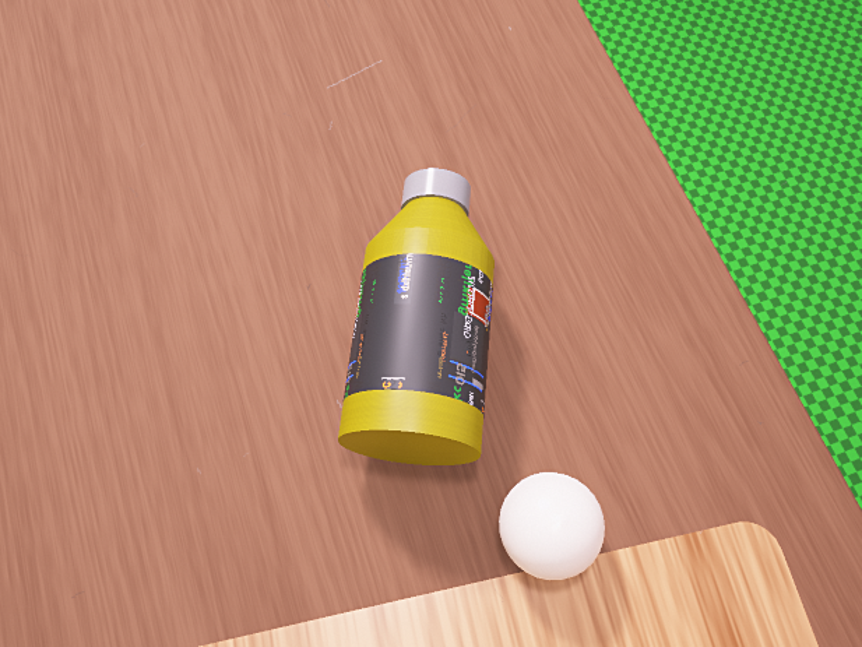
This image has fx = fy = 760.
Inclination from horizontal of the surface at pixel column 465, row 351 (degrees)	38
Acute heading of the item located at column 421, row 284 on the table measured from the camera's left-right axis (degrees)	84
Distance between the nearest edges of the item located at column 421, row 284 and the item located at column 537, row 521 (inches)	0.7
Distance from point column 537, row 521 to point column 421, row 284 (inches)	3.8
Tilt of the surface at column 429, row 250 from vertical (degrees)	88
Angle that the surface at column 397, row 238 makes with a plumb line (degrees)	59
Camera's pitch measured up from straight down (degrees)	22
